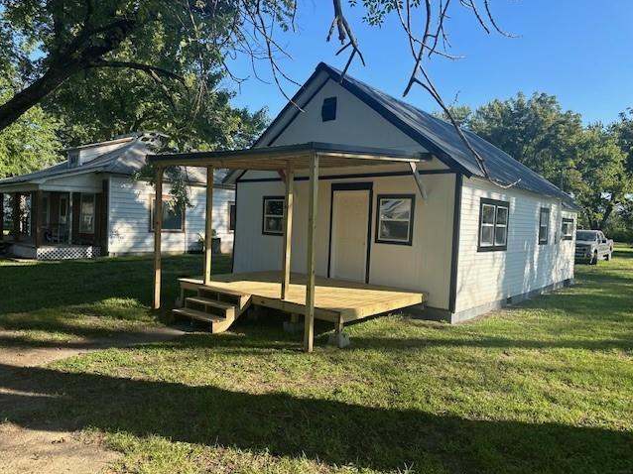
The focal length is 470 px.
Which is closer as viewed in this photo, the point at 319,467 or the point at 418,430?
the point at 319,467

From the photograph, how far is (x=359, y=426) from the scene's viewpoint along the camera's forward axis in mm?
4109

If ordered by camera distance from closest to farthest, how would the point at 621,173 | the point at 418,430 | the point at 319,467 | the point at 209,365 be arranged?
1. the point at 319,467
2. the point at 418,430
3. the point at 209,365
4. the point at 621,173

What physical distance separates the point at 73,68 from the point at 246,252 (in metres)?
5.75

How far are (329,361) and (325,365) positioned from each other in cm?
17

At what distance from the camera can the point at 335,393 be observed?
4.88 metres

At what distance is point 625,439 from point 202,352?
4683 millimetres

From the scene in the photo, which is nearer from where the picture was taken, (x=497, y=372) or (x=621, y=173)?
(x=497, y=372)

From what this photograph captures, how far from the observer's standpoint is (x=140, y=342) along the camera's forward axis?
6664mm

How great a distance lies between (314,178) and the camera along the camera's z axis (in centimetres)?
641

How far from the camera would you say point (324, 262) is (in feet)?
34.4

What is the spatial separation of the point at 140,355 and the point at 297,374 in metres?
2.11

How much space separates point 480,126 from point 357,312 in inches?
1646

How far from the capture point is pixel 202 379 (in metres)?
5.18

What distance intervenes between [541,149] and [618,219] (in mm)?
14725

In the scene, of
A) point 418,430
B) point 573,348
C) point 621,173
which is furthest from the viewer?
point 621,173

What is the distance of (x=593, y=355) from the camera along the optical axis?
21.9 ft

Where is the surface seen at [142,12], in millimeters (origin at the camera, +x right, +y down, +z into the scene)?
(-2689, -3470, 7242)

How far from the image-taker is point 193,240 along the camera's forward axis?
19890 millimetres

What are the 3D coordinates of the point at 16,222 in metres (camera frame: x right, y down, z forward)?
(-11.79, -0.57, 18.42)

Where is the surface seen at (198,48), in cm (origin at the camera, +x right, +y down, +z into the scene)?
(-198, -318, 789)

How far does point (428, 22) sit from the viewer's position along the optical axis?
336 centimetres

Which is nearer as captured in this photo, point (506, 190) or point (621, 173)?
point (506, 190)
